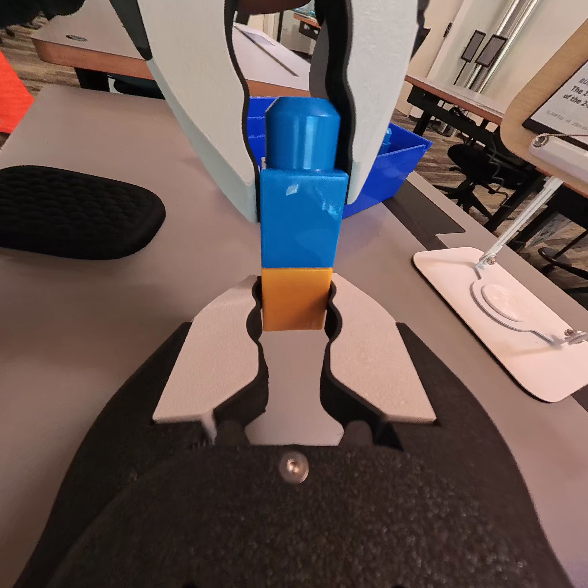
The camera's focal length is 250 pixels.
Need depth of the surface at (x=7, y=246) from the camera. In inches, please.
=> 9 inches
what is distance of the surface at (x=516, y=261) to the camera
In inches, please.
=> 17 inches
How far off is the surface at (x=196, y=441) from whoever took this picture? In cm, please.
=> 6 centimetres
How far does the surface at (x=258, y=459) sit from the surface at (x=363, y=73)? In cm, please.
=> 11 centimetres
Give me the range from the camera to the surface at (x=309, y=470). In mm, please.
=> 49 millimetres
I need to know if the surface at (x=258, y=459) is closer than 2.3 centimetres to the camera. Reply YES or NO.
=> NO
